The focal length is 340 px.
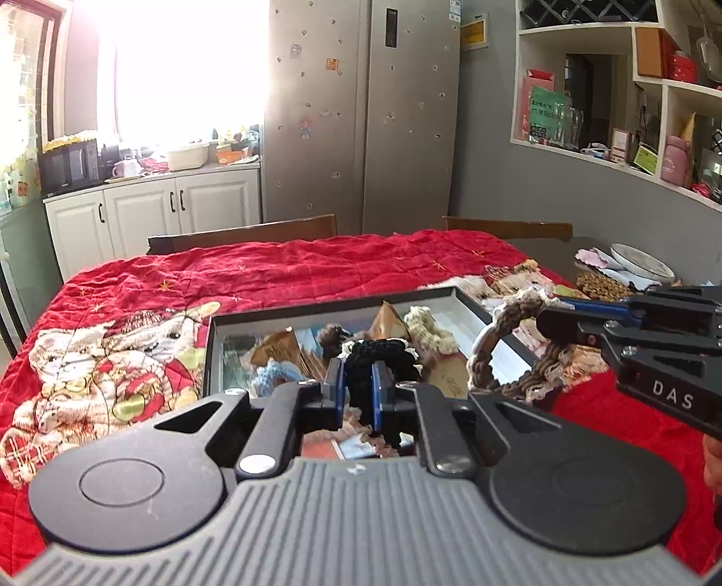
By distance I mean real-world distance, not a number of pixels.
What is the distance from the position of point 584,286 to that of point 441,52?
4.324 feet

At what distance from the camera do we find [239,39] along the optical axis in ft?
5.284

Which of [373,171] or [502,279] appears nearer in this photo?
[502,279]

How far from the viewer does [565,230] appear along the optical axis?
0.915m

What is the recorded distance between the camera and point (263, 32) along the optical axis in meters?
1.089

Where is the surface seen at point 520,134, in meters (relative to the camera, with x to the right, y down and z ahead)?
(0.683, -0.636, 1.183)

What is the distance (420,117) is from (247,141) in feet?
3.151

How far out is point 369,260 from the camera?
61.3 centimetres

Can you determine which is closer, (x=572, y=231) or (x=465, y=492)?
(x=465, y=492)

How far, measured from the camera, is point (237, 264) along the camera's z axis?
556 millimetres

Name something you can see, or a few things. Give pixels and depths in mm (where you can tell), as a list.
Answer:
- black scrunchie (381, 356)
- brown beaded mat (600, 284): 581 mm
- shallow dark-rimmed box (334, 304): 403 mm
- tablecloth (271, 271): 533 mm
- white plate (641, 262): 650 mm

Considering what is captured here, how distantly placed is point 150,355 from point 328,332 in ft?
0.734

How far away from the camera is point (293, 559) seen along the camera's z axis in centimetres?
3.6

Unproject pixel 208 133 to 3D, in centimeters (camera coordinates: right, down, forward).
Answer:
(-90.9, -93.5, 176.0)

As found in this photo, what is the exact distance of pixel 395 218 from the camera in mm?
1592

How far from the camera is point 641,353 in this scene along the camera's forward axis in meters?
0.102

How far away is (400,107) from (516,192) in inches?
25.26

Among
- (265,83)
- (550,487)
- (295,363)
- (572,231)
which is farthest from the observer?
(265,83)
